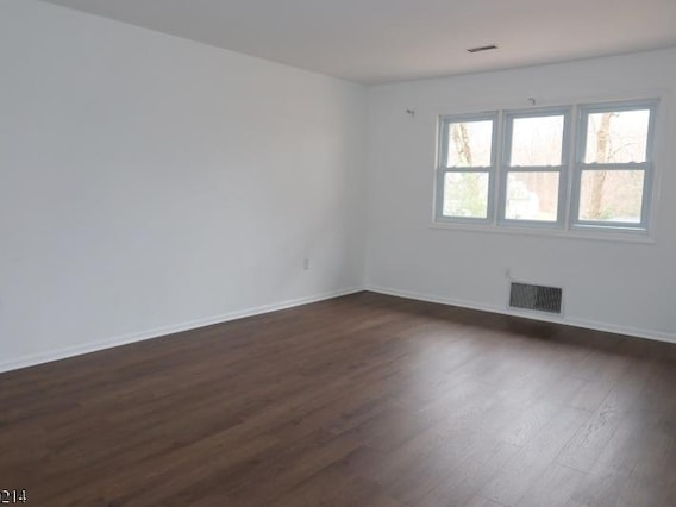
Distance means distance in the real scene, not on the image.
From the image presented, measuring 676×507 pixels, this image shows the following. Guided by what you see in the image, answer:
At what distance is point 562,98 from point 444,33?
159cm

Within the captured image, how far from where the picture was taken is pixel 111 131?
373cm

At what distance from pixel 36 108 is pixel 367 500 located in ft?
10.4

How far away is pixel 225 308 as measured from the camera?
470 cm

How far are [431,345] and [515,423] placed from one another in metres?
1.36

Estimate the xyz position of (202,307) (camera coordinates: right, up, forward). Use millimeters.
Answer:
(-1208, -485, 4512)

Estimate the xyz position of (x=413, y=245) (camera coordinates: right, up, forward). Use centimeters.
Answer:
(88, 9, 582)

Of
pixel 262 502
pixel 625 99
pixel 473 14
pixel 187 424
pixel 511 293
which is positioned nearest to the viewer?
pixel 262 502

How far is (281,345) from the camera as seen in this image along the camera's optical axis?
13.2 feet

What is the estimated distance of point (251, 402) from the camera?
9.72 feet

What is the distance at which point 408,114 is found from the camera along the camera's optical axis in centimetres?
572

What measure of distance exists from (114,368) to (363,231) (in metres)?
3.47

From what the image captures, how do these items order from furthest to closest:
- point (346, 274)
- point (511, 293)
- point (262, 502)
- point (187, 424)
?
point (346, 274) > point (511, 293) > point (187, 424) > point (262, 502)

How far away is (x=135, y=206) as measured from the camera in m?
3.93

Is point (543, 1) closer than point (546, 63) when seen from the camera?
Yes

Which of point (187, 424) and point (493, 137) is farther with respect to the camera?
point (493, 137)

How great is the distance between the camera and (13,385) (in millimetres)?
3139

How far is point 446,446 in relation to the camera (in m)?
2.49

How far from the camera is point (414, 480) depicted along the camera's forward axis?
220 cm

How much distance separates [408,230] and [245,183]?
2064 mm

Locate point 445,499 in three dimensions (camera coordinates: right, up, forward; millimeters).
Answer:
(444, -1012, 2066)

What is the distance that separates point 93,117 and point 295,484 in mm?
2923

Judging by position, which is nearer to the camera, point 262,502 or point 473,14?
point 262,502
